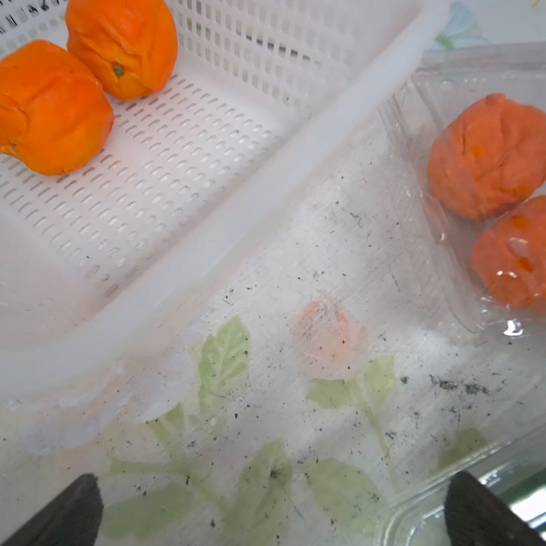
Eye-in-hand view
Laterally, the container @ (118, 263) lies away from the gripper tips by 3.9 inches left.
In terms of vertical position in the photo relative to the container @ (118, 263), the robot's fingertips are further down.
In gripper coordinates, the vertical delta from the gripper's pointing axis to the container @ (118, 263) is 0.2 inches up.
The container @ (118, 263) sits 8.7 inches from the camera.
